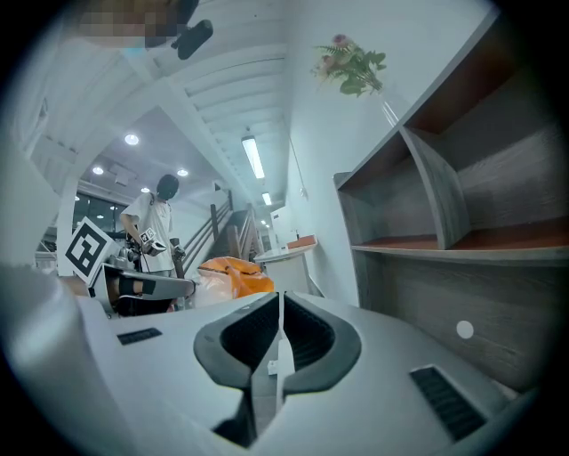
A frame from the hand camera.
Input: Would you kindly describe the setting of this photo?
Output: It is an indoor room with white walls, a white ceiling and a staircase in the background.
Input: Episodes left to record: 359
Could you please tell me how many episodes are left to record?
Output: There are 359 episodes left to record.
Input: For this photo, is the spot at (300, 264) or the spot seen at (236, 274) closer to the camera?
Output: spot seen at (236, 274)
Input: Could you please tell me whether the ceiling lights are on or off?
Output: The ceiling lights are on.
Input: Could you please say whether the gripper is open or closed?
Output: It looks closed.
